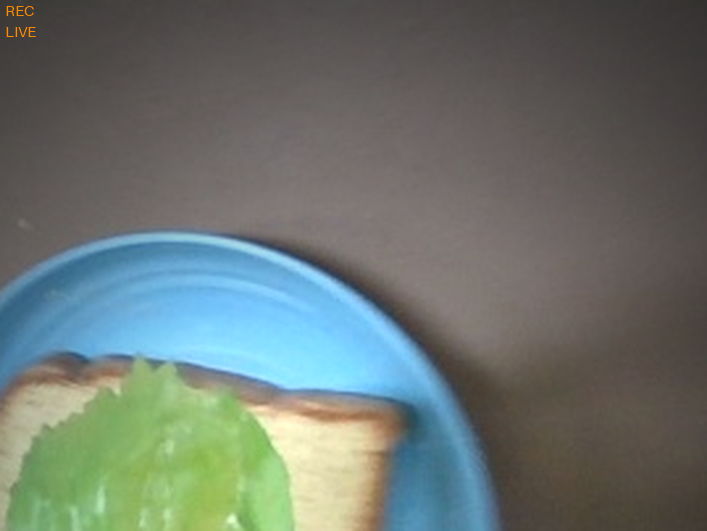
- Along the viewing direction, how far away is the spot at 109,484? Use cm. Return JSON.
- {"result_cm": 16.6}
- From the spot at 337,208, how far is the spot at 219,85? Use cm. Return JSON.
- {"result_cm": 5.6}
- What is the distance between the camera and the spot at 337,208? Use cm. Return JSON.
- {"result_cm": 33.8}
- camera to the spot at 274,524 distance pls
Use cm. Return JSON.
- {"result_cm": 15.6}
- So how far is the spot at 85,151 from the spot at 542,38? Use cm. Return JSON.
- {"result_cm": 15.8}
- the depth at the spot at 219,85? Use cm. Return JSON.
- {"result_cm": 34.3}
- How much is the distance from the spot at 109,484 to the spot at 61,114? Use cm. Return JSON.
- {"result_cm": 21.8}
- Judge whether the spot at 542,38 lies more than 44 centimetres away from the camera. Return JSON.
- {"result": false}
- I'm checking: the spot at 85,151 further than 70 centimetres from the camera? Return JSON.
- {"result": false}
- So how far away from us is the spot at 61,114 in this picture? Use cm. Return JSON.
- {"result_cm": 35.7}
